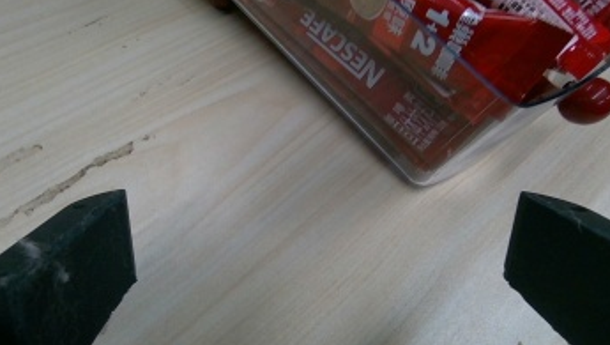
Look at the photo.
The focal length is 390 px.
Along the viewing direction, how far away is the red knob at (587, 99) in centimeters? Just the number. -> 14.2
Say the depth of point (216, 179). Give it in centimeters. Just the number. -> 15.1
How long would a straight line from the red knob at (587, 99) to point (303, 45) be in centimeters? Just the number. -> 10.5
